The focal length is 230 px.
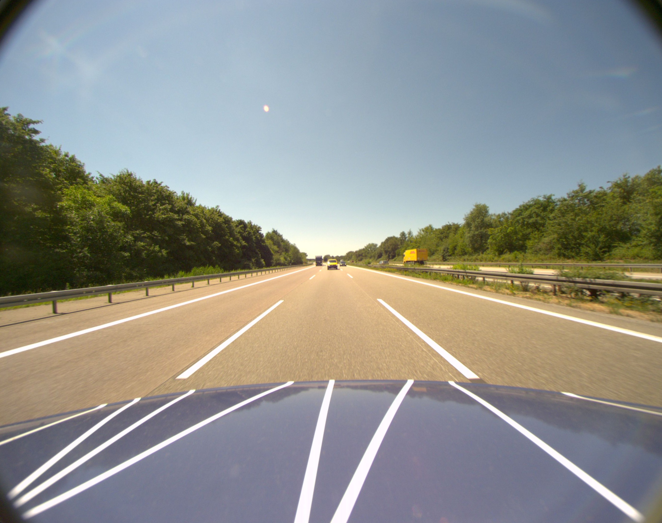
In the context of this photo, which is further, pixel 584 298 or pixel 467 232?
pixel 467 232

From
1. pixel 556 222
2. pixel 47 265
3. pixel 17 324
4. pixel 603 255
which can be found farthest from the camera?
pixel 556 222

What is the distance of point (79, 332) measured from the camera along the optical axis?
6068mm

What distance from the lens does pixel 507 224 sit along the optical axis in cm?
4053

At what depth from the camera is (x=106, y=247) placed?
17.9m

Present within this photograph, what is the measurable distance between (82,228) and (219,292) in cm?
1259

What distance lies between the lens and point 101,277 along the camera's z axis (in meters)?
17.2

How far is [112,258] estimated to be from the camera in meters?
17.7

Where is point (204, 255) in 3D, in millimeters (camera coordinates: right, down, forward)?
(-19258, -1350, 34983)

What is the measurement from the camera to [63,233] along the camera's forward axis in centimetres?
1515

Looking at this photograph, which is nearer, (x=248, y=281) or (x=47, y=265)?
(x=47, y=265)

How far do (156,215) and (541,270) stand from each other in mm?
43271

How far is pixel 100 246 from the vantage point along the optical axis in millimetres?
17019

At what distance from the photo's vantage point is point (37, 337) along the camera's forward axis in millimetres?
5668

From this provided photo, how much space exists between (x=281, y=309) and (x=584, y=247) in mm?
39013

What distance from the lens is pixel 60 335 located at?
584cm

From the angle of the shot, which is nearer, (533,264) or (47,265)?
(47,265)

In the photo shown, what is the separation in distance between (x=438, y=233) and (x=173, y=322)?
7871 centimetres

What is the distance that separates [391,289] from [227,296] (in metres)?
8.50

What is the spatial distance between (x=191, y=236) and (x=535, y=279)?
33.8 m

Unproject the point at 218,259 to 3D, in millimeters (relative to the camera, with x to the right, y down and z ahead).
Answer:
(-18315, -828, 37491)

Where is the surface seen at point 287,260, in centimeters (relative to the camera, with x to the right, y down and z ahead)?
(-1503, -112, 7728)

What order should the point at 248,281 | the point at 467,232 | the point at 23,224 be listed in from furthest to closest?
the point at 467,232, the point at 248,281, the point at 23,224
